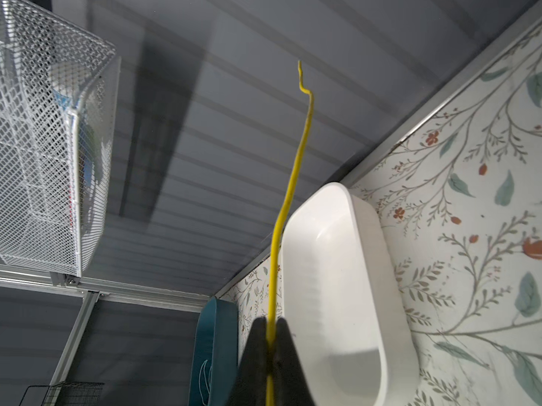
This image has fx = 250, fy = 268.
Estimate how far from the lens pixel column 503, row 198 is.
22.4 cm

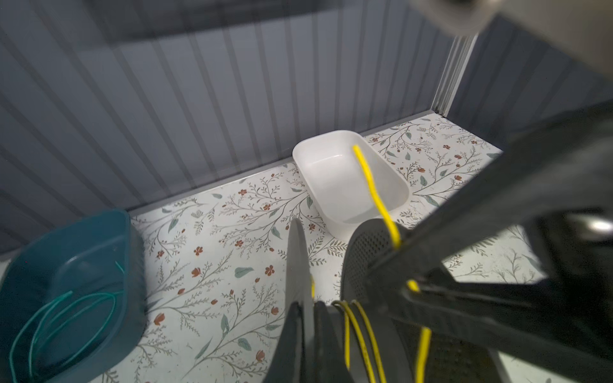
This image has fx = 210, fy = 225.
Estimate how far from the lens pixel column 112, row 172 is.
43.8 cm

